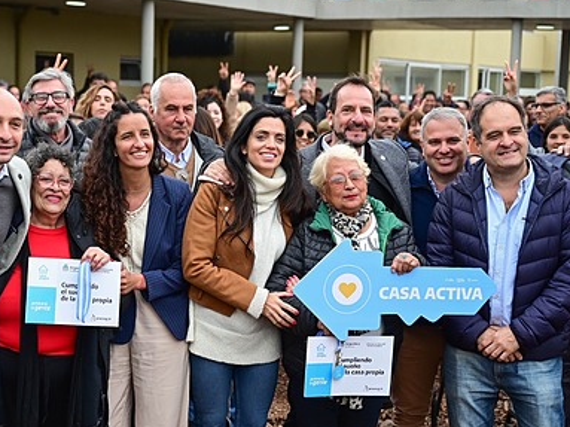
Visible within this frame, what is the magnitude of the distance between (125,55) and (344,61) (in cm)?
597

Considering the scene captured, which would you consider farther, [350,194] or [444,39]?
[444,39]

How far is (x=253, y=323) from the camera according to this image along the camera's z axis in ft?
13.8

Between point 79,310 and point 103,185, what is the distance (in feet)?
1.98

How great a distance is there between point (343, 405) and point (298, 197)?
1.01m

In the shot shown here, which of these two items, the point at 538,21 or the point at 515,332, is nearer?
the point at 515,332

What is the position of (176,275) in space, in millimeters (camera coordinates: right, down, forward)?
(-512, 295, 4140)

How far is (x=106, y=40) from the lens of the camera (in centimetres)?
1964

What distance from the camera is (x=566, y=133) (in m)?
6.98

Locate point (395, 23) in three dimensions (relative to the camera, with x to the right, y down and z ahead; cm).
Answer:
(248, -432, 2052)

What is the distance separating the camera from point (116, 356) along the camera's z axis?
13.6ft

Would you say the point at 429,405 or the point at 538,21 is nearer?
the point at 429,405

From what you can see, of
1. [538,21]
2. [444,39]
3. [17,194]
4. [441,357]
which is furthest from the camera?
[444,39]

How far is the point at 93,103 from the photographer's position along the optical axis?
6809 millimetres

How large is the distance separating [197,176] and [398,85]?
21629 mm

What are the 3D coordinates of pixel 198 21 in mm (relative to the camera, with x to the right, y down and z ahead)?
(-2031, -4505, 20784)

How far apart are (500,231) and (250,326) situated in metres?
1.26

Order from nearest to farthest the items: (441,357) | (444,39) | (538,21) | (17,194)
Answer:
(17,194) → (441,357) → (538,21) → (444,39)

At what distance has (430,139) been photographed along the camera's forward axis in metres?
4.84

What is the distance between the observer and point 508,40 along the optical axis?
30.1m

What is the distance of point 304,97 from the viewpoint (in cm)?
1111

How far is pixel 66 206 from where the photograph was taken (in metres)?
3.95

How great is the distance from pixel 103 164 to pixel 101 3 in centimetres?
1361
